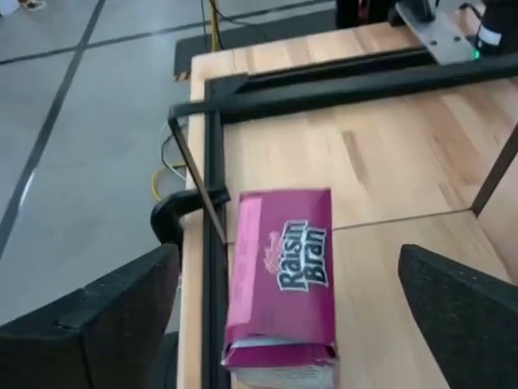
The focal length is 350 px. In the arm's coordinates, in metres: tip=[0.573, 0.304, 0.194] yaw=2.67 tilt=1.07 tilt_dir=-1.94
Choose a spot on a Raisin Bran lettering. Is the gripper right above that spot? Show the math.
Raisin Bran lettering: at (302, 241)
Spot straight below the gripper: (297, 286)
Error right in the image ≈ 0.004 m
Error up in the image ≈ 0.019 m
Image right, in the arm's axes = (cos(yaw), sin(yaw)) = (cos(2.67), sin(2.67)) = (-0.891, 0.454)
Image up, in the arm's axes = (-sin(yaw), cos(yaw)) = (-0.454, -0.891)
Move = error right × image right + error up × image up = 0.004 × (-0.891, 0.454) + 0.019 × (-0.454, -0.891) = (-0.012, -0.015) m
Target = tip + move = (0.573, 0.304) + (-0.012, -0.015) = (0.561, 0.289) m
Length of the move = √((-0.012)² + (-0.015)²) = 0.019 m
Lined up (within 0.02 m)? 0.019 < 0.02, so yes
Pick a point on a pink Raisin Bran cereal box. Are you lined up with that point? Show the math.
Pink Raisin Bran cereal box: at (281, 350)
Spot straight below the gripper: (297, 286)
Error right in the image ≈ -0.007 m
Error up in the image ≈ -0.019 m
Image right, in the arm's axes = (cos(yaw), sin(yaw)) = (cos(2.67), sin(2.67)) = (-0.891, 0.454)
Image up, in the arm's axes = (-sin(yaw), cos(yaw)) = (-0.454, -0.891)
Move = error right × image right + error up × image up = -0.007 × (-0.891, 0.454) + (-0.019) × (-0.454, -0.891) = (0.015, 0.014) m
Target = tip + move = (0.573, 0.304) + (0.015, 0.014) = (0.588, 0.318) m
Length of the move = √(0.015² + 0.014²) = 0.021 m
Lined up (within 0.02 m)? 0.021 ≥ 0.02, so no
